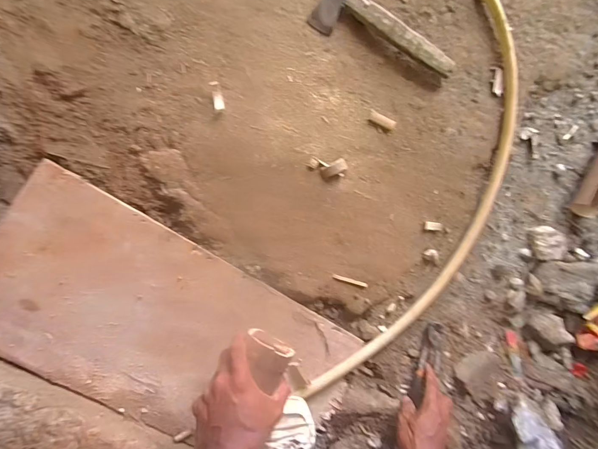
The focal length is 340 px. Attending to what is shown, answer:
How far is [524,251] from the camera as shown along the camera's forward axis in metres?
0.687

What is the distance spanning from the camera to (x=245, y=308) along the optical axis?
587mm

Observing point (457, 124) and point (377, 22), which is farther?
point (457, 124)

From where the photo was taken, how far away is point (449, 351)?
0.654 meters

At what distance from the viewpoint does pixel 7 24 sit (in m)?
0.516

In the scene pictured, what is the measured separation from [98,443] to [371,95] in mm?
712

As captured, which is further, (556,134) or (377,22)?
(556,134)

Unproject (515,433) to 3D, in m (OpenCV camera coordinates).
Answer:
(0.418, 0.403, 0.653)

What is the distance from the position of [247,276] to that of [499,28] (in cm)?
66.1

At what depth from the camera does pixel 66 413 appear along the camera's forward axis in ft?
1.694

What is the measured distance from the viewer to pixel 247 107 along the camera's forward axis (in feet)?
1.847

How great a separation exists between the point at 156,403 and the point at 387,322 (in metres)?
0.432

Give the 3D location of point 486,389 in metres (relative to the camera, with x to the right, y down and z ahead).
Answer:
(0.361, 0.316, 0.651)

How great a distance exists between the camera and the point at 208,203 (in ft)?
1.861

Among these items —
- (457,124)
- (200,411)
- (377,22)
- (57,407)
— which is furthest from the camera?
(457,124)

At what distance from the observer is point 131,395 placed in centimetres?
57.3

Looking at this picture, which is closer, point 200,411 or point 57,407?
point 200,411

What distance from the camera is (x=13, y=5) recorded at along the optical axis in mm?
517

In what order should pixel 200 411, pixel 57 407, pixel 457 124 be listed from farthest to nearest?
pixel 457 124, pixel 57 407, pixel 200 411

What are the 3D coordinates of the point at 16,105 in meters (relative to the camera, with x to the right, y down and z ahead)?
(-0.449, -0.190, 0.535)

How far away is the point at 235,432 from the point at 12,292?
413 millimetres

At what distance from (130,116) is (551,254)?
2.739 feet

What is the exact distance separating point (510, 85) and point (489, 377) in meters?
0.564
